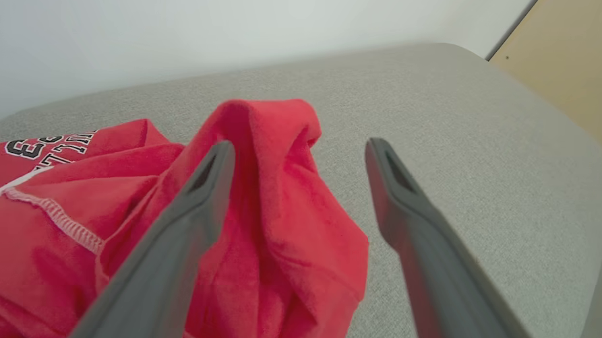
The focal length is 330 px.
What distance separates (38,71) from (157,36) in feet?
0.467

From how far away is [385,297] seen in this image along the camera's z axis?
0.276 metres

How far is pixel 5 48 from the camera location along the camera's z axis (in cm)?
30.9

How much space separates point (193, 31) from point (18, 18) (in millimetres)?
198

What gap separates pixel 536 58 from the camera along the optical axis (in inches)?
44.61

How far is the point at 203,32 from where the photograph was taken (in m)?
0.448

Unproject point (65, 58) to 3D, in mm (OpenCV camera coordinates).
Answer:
(-274, -128, 357)

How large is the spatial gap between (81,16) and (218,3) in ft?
0.553

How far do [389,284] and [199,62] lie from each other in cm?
39.3

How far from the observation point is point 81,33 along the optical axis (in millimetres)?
347

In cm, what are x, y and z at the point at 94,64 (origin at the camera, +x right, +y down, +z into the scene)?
(-25.7, -12.9, 38.7)

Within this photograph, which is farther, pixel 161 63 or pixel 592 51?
pixel 592 51

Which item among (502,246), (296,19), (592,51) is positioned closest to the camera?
(502,246)

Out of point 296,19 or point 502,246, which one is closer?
point 502,246

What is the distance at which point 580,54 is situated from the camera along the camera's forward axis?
3.552 ft

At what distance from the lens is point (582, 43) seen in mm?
1067

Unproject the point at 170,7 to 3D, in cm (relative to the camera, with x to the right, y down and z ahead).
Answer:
(-16.4, -20.2, 39.1)

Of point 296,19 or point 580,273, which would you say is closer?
point 580,273

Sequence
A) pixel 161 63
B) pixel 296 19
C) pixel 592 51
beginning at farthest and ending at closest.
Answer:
pixel 592 51 > pixel 296 19 > pixel 161 63

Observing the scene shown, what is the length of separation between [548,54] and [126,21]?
1.309 m

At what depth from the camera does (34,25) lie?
0.310m

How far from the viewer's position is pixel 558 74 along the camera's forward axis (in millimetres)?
1137

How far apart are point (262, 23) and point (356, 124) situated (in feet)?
0.742
